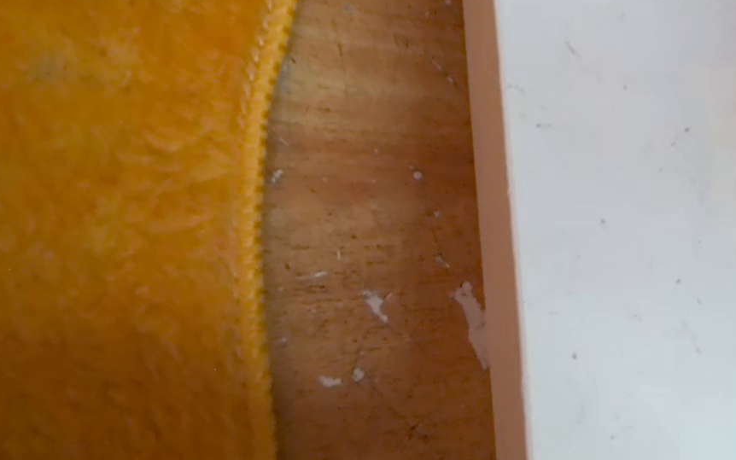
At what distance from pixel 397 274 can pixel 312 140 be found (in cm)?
3.3

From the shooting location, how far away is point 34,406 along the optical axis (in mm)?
112

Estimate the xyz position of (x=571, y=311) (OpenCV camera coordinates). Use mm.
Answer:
(48, 18, 127)

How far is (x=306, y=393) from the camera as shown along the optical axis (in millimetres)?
123

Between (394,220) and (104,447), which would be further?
(394,220)

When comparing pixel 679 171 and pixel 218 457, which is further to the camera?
pixel 679 171

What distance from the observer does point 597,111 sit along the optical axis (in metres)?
0.138

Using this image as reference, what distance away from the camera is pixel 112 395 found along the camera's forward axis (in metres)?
0.114

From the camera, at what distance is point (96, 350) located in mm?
115

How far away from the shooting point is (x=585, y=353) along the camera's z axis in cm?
12.5

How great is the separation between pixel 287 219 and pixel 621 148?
8.2 cm

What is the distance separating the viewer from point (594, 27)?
143 mm

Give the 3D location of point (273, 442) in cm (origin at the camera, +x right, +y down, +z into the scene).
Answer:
(-1.8, 3.9, 11.6)

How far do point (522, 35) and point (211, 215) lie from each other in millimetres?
81

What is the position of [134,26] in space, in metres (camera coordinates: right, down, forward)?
(-0.043, -0.036, 0.128)

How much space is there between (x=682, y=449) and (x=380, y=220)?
0.291ft

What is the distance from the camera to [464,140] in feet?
0.456

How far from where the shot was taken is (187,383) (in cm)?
11.6

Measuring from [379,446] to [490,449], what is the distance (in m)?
0.025
